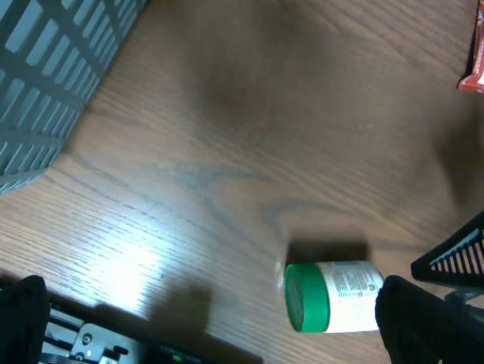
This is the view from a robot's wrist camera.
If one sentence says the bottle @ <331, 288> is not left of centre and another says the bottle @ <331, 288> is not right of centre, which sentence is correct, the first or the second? the first
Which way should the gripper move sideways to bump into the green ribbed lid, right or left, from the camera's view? right
